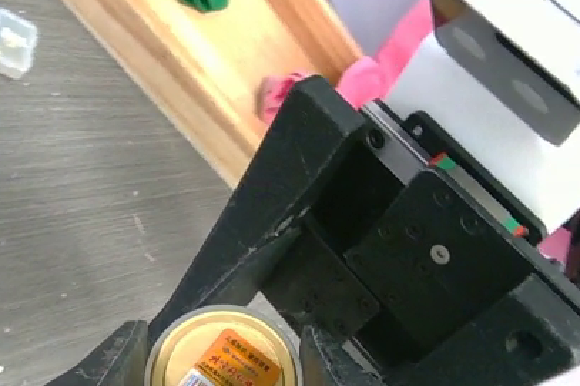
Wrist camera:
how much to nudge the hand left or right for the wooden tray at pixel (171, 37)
left: 0.041 m

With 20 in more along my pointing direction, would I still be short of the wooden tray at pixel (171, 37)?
no

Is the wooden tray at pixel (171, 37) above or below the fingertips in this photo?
above

